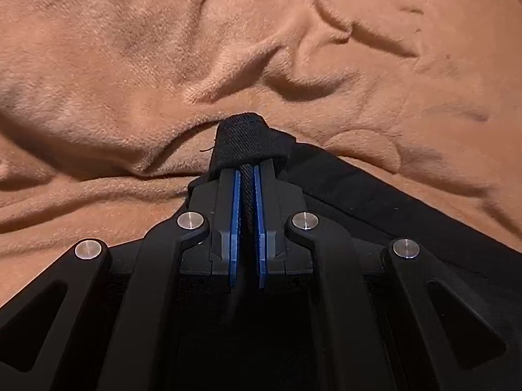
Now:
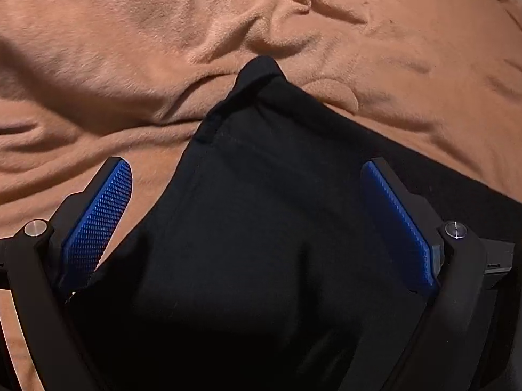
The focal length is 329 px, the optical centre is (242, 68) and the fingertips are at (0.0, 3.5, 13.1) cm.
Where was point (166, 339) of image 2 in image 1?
out of view
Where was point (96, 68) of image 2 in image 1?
[57, 107]
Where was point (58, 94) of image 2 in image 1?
[21, 131]
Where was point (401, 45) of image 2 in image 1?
[457, 85]
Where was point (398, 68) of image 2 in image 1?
[453, 116]
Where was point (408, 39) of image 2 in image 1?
[465, 78]
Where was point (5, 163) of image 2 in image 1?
out of view
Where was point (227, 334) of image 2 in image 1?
out of view
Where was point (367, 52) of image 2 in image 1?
[416, 96]
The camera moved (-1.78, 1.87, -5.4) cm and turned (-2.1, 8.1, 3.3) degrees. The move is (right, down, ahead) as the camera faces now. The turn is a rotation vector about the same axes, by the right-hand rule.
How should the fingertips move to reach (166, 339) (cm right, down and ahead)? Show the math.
Match in image 1: out of view, so can't triangulate
Depth ≈ 12.8 cm
Right of the camera ≈ -4.1 cm
Down from the camera ≈ 14.6 cm
From the fingertips = (right, down, depth) − fingertips = (-4.1, 14.6, 12.8) − (0.0, 3.5, 13.1) = (-4.1, 11.1, -0.3) cm
Between the fingers? no
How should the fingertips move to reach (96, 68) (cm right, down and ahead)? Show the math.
Match in image 1: (57, 107)
Lens distortion: too large to triangulate
Depth ≈ 17.6 cm
Right of the camera ≈ -8.4 cm
Down from the camera ≈ 0.0 cm
From the fingertips = (right, down, depth) − fingertips = (-8.4, 0.0, 17.6) − (0.0, 3.5, 13.1) = (-8.4, -3.5, 4.5) cm
Between the fingers? no
